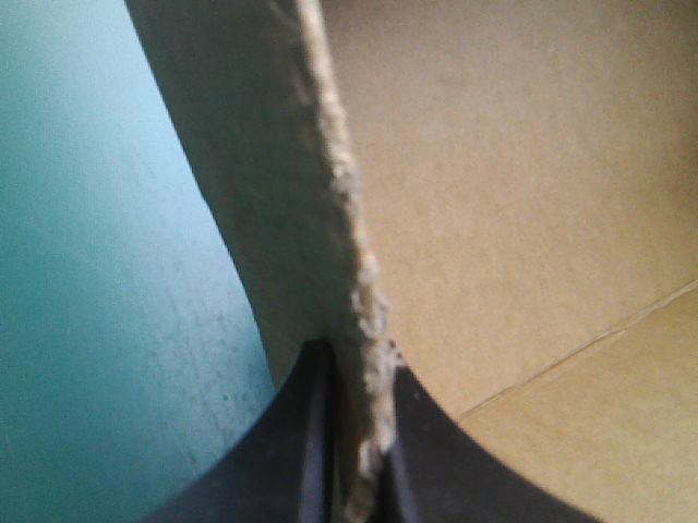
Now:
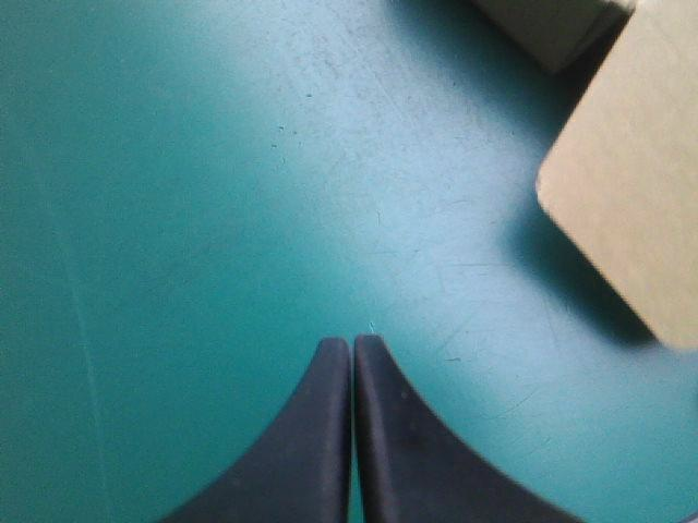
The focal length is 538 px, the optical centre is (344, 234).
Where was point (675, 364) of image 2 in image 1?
out of view
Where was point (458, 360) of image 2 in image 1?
out of view
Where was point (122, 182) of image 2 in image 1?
out of view
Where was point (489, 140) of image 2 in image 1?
out of view
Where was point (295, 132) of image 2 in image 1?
out of view
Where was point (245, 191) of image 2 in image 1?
out of view
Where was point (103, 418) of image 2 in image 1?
out of view
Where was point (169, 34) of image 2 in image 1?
out of view
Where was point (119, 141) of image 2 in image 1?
out of view
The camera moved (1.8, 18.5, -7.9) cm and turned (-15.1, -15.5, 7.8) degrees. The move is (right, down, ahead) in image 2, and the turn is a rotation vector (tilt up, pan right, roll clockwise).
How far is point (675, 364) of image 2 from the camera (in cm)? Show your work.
Match in image 1: out of view, so can't triangulate
Depth by eye: about 30.0 cm
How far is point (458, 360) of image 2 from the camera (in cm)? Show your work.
Match in image 1: out of view, so can't triangulate
Depth by eye: about 31.8 cm
